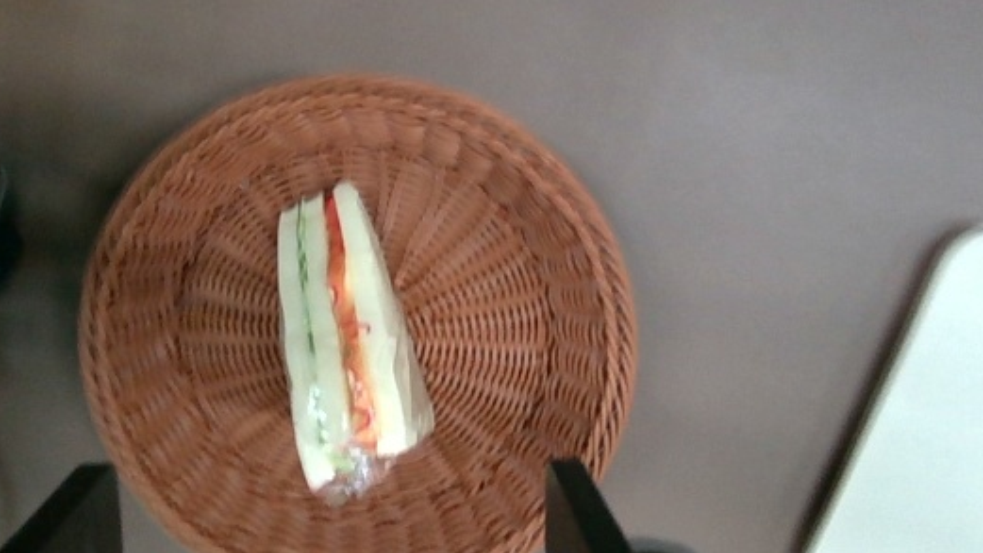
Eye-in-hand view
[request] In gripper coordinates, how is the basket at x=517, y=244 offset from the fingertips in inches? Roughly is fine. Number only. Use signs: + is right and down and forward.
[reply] (+3, +0, +10)
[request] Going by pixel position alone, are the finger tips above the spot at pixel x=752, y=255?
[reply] no
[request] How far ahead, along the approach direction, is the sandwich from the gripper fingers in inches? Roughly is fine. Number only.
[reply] 7
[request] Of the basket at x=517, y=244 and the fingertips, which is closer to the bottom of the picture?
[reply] the fingertips
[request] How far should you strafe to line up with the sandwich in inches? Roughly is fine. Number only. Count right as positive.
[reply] -1
